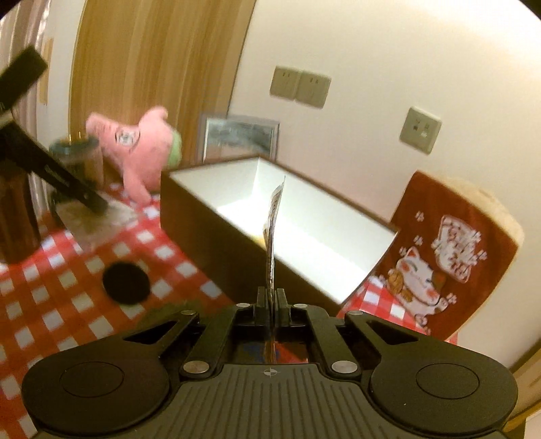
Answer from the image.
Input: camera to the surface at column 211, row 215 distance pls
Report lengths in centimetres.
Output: 31.1cm
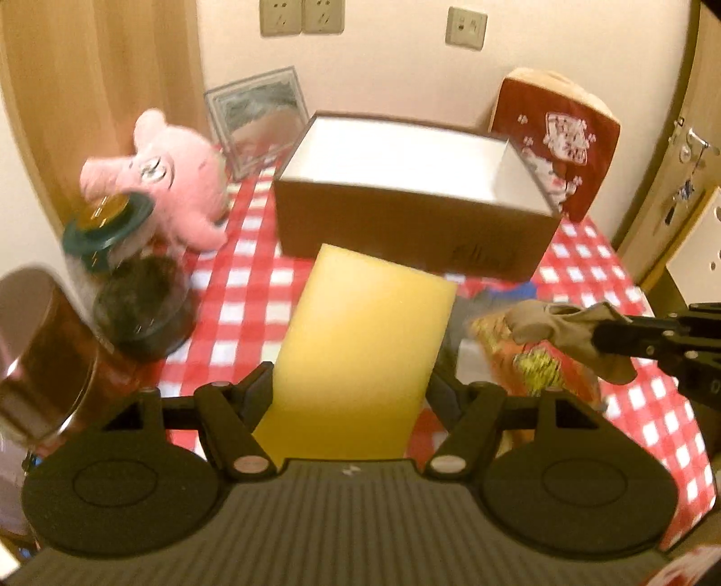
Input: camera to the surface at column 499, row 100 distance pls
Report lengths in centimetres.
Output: 47.3cm
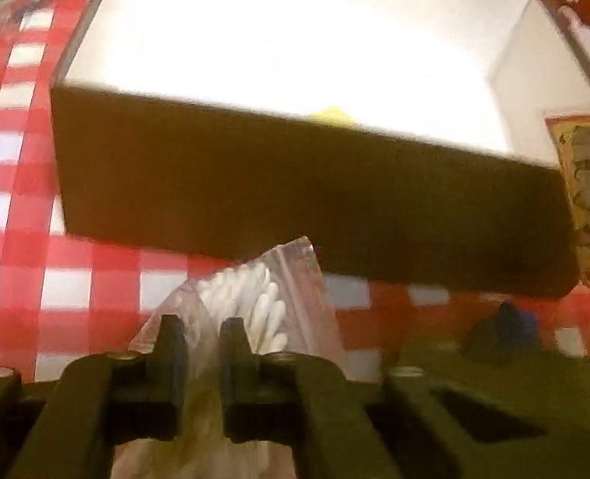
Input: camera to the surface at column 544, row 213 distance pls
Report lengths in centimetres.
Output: 30.7cm
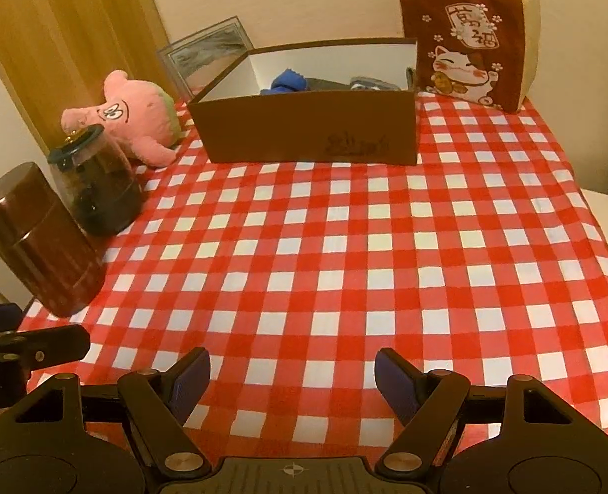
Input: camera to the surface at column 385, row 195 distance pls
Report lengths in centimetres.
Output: 47.6cm
